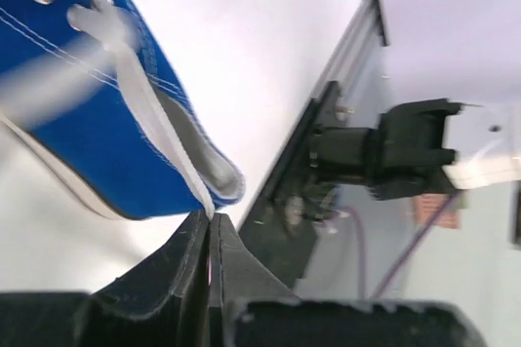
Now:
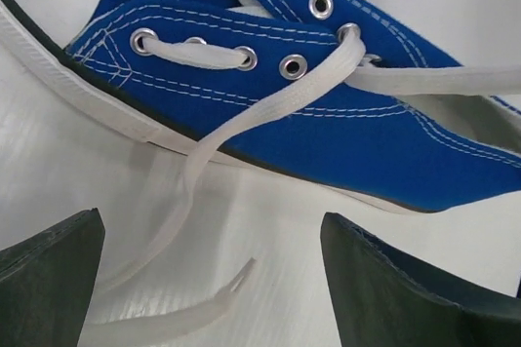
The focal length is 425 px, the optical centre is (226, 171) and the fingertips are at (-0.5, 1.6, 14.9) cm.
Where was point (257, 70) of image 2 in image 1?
out of view
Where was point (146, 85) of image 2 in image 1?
out of view
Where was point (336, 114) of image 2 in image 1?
[65, 58]
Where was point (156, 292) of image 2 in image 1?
out of view
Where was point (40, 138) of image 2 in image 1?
out of view
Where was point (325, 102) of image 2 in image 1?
[57, 39]
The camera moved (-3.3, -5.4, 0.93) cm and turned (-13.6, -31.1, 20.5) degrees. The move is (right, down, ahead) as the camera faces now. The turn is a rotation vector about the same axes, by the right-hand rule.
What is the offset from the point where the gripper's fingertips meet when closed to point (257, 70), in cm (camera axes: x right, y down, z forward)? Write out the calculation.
In image 1: out of view, so can't triangulate
Depth by eye ≈ 14.9 cm
Right of the camera = (x − centre x) × depth / focal length = (257 − 226) × 14.9 / 425 = 1.1 cm
Down from the camera = (y − centre y) × depth / focal length = (70 − 171) × 14.9 / 425 = -3.5 cm
From the fingertips = (right, down, depth) − fingertips = (1.1, -3.5, 14.9) − (-0.5, 1.6, 14.9) = (1.6, -5.1, 0.0) cm
Between the fingers? no
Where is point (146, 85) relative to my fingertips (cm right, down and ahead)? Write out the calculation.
In image 1: out of view, so can't triangulate
Depth by eye ≈ 14.9 cm
Right of the camera = (x − centre x) × depth / focal length = (146 − 226) × 14.9 / 425 = -2.8 cm
Down from the camera = (y − centre y) × depth / focal length = (85 − 171) × 14.9 / 425 = -3.0 cm
From the fingertips = (right, down, depth) − fingertips = (-2.8, -3.0, 14.9) − (-0.5, 1.6, 14.9) = (-2.3, -4.6, 0.0) cm
Between the fingers? no
